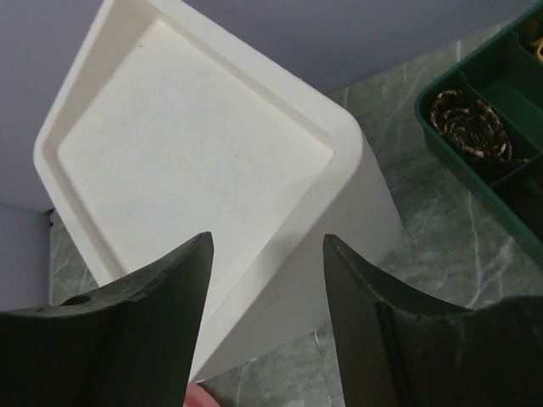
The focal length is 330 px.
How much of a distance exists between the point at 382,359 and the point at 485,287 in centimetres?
36.1

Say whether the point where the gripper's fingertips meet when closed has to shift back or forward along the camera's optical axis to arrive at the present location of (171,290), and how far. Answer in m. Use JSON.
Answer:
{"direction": "back", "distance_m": 0.052}

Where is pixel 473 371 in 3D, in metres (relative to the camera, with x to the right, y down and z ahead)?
(0.024, 0.021, 0.041)

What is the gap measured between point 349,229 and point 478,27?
367mm

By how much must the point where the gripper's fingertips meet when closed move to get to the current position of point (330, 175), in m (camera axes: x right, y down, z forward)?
(0.031, -0.031, 0.015)

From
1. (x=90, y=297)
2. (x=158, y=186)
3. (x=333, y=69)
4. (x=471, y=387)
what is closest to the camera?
(x=471, y=387)

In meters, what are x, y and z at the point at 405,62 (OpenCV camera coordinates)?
(0.170, -0.187, 0.444)

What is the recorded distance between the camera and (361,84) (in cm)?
46.3

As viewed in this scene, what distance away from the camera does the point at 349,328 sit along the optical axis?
0.10m

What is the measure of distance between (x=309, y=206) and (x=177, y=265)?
0.08m

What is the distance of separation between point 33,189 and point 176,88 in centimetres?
51.4

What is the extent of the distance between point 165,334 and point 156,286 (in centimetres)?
1.6

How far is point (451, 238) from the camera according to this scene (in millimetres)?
381

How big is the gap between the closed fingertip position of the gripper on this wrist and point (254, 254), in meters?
0.07

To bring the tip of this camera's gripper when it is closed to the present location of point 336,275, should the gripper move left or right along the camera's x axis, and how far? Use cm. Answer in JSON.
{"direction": "right", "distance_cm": 2.6}

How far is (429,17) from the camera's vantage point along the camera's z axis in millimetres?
384

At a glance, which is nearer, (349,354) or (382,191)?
(349,354)

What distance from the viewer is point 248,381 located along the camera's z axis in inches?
17.32

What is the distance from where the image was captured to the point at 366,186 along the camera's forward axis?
0.19m

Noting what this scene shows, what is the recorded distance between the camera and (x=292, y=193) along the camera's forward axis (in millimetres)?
209

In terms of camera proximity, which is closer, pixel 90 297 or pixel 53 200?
pixel 90 297

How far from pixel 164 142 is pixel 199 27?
0.09m

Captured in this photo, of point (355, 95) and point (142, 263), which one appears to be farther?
point (355, 95)

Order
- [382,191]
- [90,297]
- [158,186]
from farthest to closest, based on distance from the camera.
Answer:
[158,186] > [382,191] > [90,297]

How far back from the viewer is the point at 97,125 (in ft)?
0.99

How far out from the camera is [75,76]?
0.958 feet

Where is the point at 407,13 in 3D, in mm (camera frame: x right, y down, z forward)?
(147, -214, 376)
